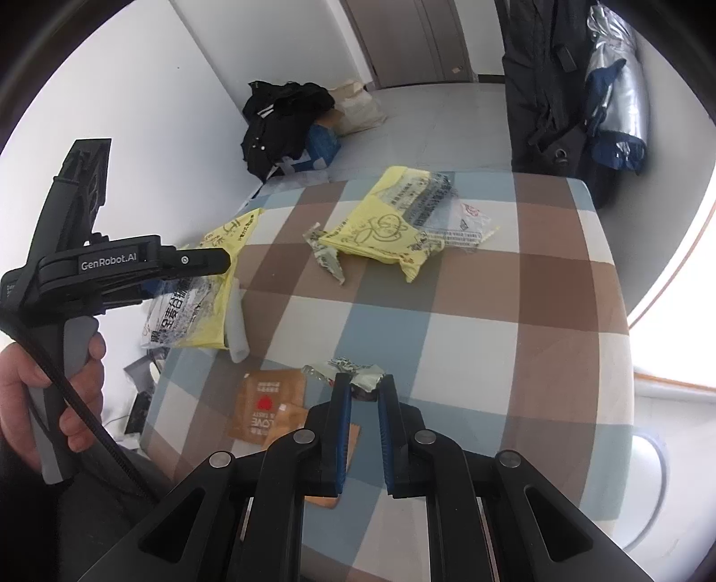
> Point to a brown sachet, then give the depth in centimeters. (Use "absent" if it's out of view.)
(269, 407), 19.4 centimetres
> Checking: how far is the bag at pixel (193, 313) from my camera right now? Use centimeters. Reply in plain English. (Use "absent" if it's out of view.)
The bag at pixel (193, 313) has a depth from the camera of 16.8 centimetres.
